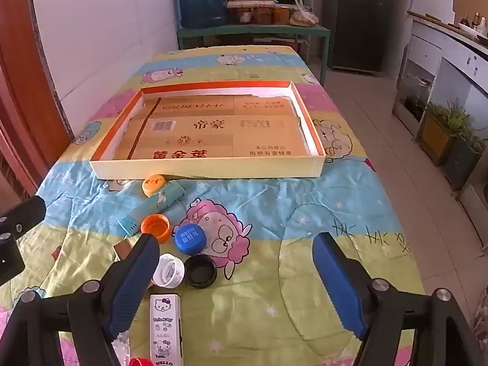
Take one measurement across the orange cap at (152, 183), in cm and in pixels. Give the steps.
Real size ≈ 2.9 cm
Edge pixels: (143, 191), (162, 176)
Apparent size = sqrt((162 - 143)^2 + (191 - 176)^2) = 24 px
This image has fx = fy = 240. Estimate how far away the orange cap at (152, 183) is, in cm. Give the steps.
Depth = focal length * real size / apparent size = 240 * 2.9 / 24 = 29.0 cm
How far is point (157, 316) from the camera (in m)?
0.164
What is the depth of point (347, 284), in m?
0.071
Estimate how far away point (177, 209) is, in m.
0.259
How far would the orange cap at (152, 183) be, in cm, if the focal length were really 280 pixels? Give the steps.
Depth = focal length * real size / apparent size = 280 * 2.9 / 24 = 33.8 cm
